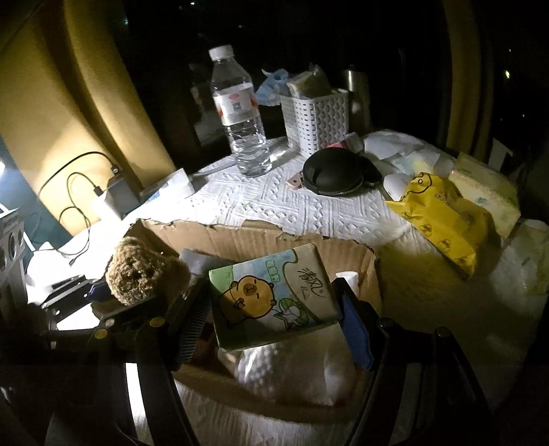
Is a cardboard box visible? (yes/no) yes
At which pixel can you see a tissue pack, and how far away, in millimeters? (271, 298), 101 mm
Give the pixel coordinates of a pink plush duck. not found
